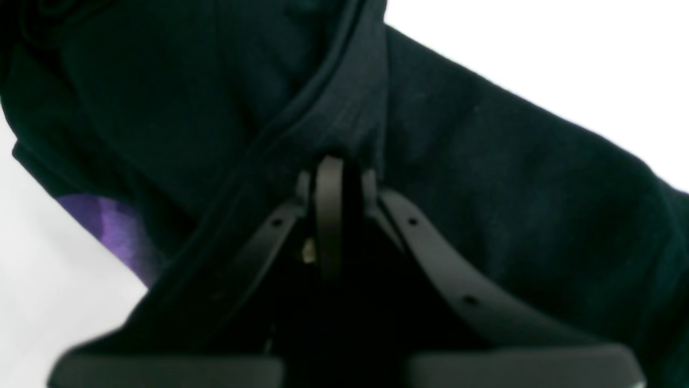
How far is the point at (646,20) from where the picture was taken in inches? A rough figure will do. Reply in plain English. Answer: Its depth is about 4 inches.
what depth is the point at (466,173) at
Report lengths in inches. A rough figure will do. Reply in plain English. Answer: About 5 inches.
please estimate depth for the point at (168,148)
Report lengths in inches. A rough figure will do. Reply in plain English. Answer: It's roughly 5 inches from the lens.
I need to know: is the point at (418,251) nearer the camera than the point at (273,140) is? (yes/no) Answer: yes
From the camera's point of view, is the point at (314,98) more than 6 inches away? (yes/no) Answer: no
